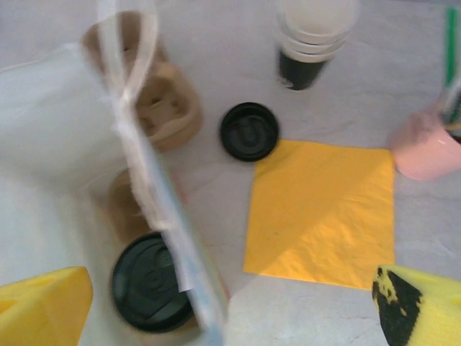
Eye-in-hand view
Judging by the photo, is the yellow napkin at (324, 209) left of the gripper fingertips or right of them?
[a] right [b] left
a
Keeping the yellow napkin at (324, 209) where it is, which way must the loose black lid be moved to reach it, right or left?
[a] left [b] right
b
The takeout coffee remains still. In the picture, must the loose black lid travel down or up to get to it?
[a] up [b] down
b
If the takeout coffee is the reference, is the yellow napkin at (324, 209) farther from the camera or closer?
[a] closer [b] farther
b
